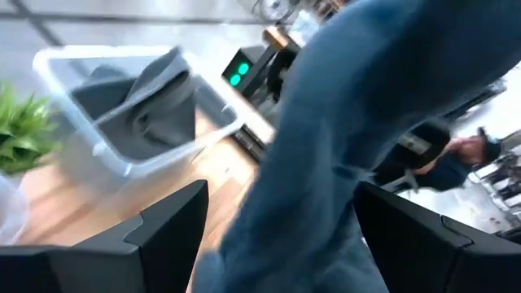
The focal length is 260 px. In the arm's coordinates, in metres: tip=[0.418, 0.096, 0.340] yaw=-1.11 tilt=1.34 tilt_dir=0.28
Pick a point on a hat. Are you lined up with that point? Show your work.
Hat: at (277, 236)
Spot straight below the gripper: (286, 194)
Error right in the image: about -0.006 m
Error up in the image: about -0.024 m
Image right, in the arm's axes = (cos(yaw), sin(yaw)) = (cos(-1.11), sin(-1.11)) = (0.445, -0.896)
Image up, in the arm's axes = (-sin(yaw), cos(yaw)) = (0.896, 0.445)
Move = error right * image right + error up * image up = -0.006 * (0.445, -0.896) + (-0.024) * (0.896, 0.445) = (-0.024, -0.005) m
New position = tip + move = (0.418, 0.096) + (-0.024, -0.005) = (0.394, 0.091) m
Length of the move = sqrt((-0.024)^2 + (-0.005)^2) = 0.025 m
Lined up (within 0.02 m)? 0.025 >= 0.02, so no
